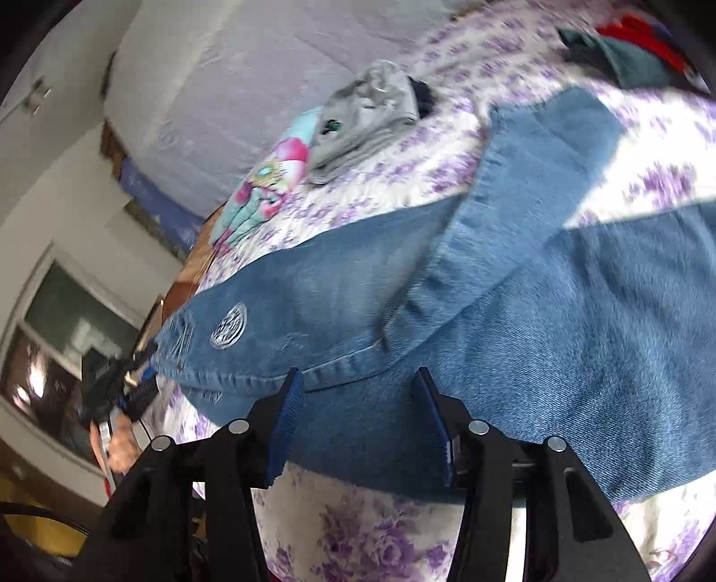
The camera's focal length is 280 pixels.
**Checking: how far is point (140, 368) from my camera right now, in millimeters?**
Maybe 291 mm.

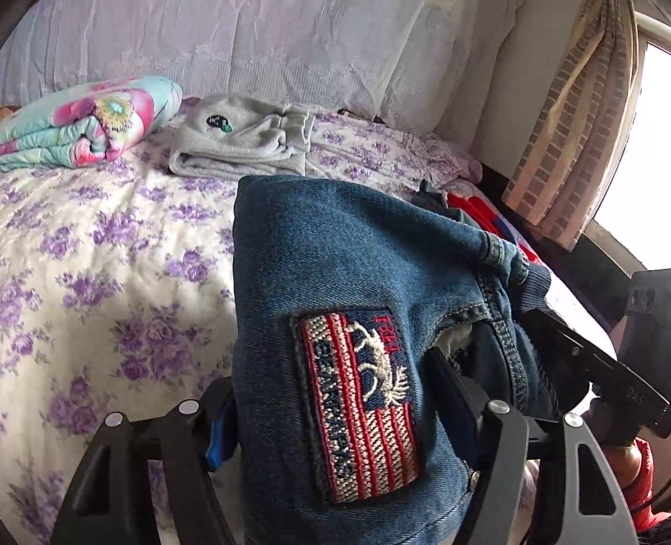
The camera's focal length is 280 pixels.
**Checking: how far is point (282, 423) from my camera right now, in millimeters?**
Maybe 71 mm.

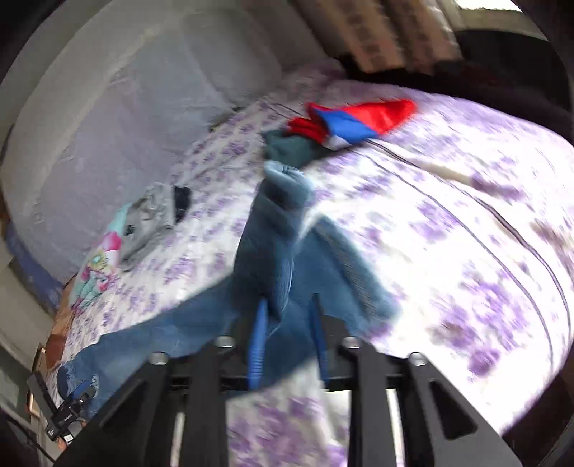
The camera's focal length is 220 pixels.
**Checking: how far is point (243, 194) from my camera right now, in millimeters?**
Maybe 412 mm.

